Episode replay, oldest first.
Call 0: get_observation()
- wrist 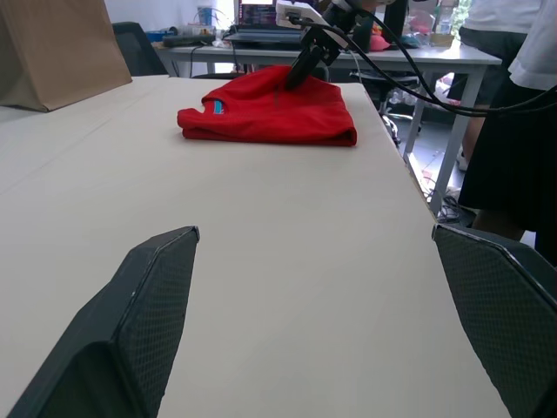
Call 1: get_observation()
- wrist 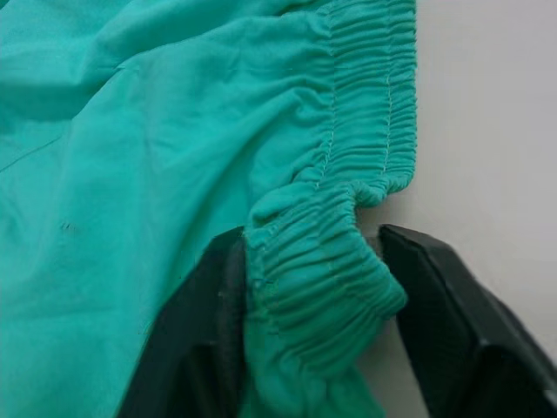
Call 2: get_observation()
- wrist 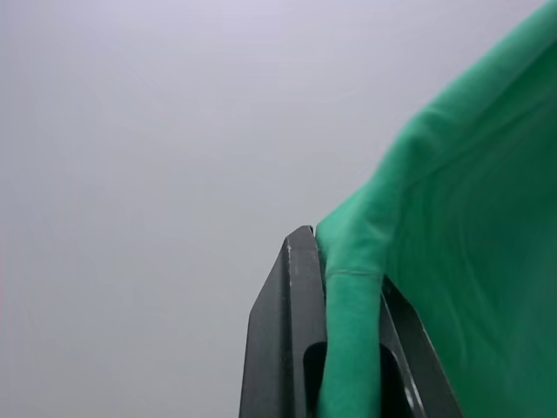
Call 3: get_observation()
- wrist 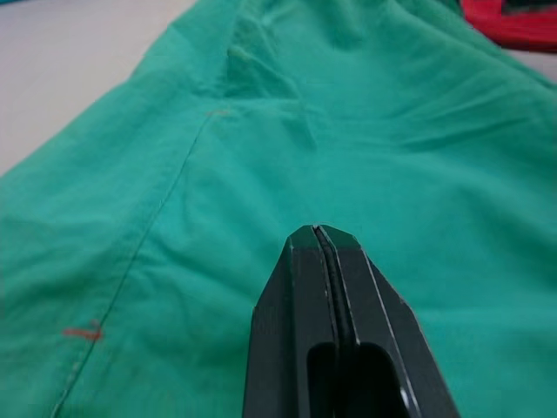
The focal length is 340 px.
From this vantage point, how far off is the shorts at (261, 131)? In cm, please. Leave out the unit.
14.9
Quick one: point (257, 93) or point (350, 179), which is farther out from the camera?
point (257, 93)
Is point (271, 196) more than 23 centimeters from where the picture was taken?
no
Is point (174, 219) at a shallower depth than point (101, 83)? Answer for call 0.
yes
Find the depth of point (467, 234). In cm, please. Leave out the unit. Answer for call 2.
10.7
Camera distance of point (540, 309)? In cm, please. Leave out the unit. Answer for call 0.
6.1
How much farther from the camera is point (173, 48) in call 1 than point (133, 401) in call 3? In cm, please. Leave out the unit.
3.8
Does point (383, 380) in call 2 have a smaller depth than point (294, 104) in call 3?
yes
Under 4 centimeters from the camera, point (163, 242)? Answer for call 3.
no
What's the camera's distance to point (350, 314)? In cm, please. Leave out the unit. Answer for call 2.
6.4
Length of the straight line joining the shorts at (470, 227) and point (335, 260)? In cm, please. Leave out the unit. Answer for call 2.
6.1
